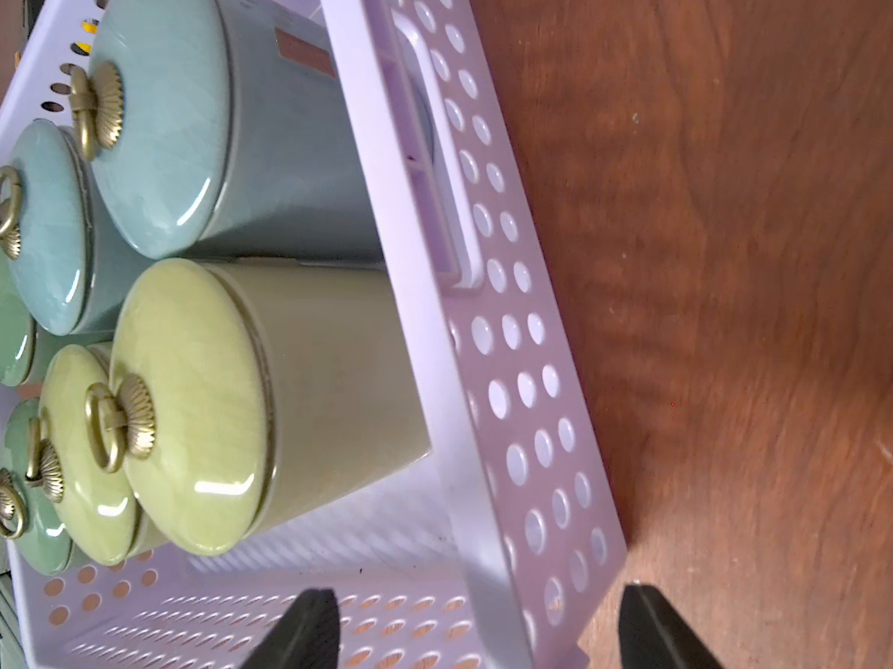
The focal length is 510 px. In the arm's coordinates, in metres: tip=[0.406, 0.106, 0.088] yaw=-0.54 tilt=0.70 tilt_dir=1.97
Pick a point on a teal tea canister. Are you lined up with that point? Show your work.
Teal tea canister: at (25, 519)
Going straight down, the gripper lands at: (498, 612)
Offset right in the image ≈ -0.232 m
Offset up in the image ≈ -0.035 m (as if seen from straight overhead; perspective puts the point's pixel above the landing spot)
Image right, in the arm's axes = (cos(yaw), sin(yaw)) = (cos(-0.54), sin(-0.54)) = (0.858, -0.514)
Image up, in the arm's axes = (-sin(yaw), cos(yaw)) = (0.514, 0.858)
Move = offset right · image right + offset up · image up = -0.232 · (0.858, -0.514) + (-0.035) · (0.514, 0.858) = (-0.217, 0.089) m
New position = tip + move = (0.406, 0.106) + (-0.217, 0.089) = (0.189, 0.195) m
Distance to move = √((-0.217)² + 0.089²) = 0.235 m
Lined up (within 0.02 m)? 0.235 ≥ 0.02, so no
